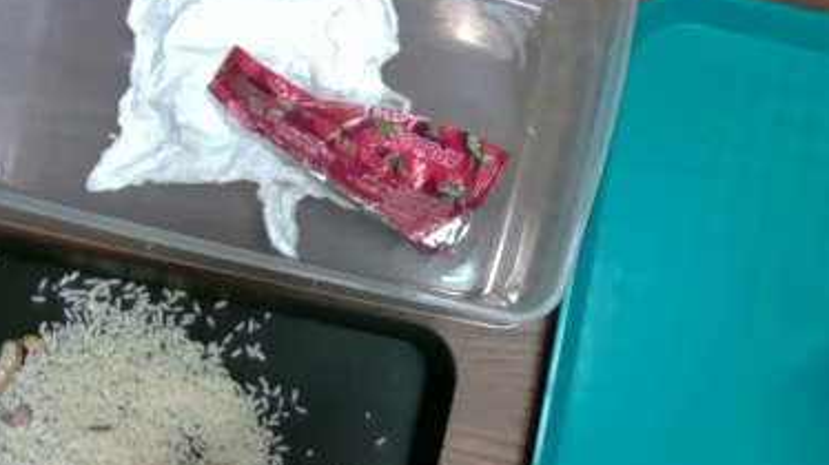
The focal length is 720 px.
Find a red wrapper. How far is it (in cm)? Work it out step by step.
Position in the image: (420, 171)
Endpoints: (224, 61), (479, 207)
Size in the image = √((479 - 224)² + (207 - 61)²) = 294 px
Physical size ≈ 13.4 cm
Depth = focal length × physical size / size in the image = 720 × 13.4 / 294 = 32.8 cm
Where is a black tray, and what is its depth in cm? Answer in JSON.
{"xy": [369, 366], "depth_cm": 37.5}
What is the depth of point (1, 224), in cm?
35.4
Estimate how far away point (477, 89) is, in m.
0.379
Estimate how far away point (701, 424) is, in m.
0.392
